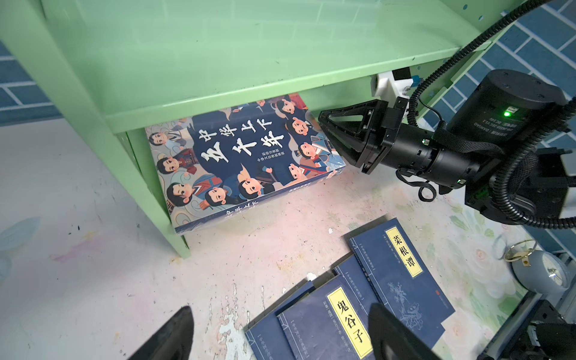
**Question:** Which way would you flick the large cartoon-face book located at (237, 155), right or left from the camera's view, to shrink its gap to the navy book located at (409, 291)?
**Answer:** Right.

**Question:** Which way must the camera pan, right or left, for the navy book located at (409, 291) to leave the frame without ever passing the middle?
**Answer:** Left.

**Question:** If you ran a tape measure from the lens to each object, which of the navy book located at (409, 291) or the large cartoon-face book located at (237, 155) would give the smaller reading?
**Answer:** The large cartoon-face book.

